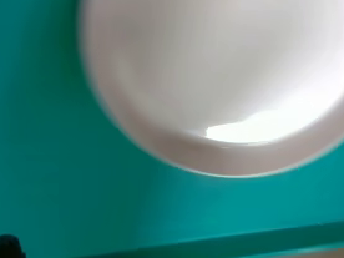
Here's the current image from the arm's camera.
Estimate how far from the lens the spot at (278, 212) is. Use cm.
It's 31.1 cm away.
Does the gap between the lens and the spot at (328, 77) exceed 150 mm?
yes
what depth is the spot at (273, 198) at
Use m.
Estimated at 0.305 m.
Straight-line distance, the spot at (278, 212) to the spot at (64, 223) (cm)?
Best guess: 16.5 cm.
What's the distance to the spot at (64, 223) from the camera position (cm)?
The spot at (64, 223) sits about 32.2 cm away.
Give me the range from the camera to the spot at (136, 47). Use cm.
Looks like 24.6 cm.
